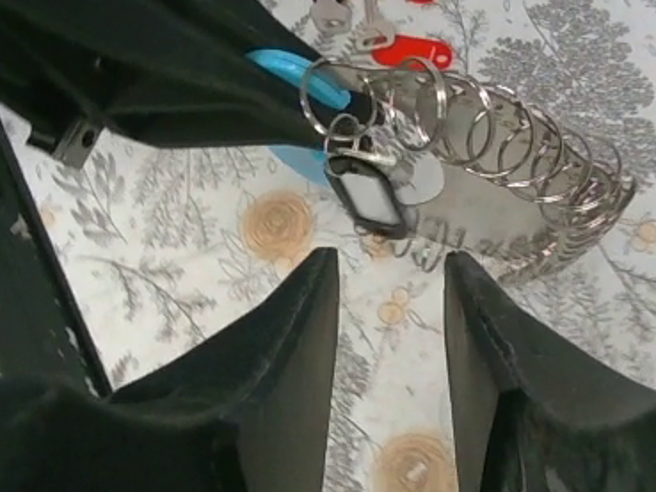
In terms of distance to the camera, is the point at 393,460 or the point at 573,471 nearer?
the point at 573,471

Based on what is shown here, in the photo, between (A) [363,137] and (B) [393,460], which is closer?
(A) [363,137]

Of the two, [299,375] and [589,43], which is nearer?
[299,375]

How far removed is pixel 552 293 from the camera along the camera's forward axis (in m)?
0.336

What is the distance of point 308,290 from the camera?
11.8 centimetres

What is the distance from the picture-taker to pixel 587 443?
1.73 inches

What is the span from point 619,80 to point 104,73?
0.280 meters

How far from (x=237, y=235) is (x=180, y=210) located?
0.125 ft

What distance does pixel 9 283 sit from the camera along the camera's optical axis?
0.404 meters

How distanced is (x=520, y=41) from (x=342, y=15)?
0.108 meters

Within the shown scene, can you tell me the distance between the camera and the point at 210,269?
0.381 meters

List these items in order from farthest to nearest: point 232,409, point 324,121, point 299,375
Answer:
point 324,121 → point 299,375 → point 232,409

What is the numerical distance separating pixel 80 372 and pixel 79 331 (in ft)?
0.080

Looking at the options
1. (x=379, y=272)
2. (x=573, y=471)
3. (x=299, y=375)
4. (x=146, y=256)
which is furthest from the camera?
(x=146, y=256)

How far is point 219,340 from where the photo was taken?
0.099 m

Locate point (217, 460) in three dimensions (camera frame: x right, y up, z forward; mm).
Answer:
(-8, -16, 54)

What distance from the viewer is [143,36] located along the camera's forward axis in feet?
0.574

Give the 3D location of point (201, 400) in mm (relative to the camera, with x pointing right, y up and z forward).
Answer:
(-13, -16, 75)

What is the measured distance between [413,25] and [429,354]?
0.638 ft

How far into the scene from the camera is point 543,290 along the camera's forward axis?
1.107ft

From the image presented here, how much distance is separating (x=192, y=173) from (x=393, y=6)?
15.6 centimetres

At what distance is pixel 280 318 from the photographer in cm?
10.6

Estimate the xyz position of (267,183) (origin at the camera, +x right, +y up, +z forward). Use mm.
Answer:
(-33, 35, 390)
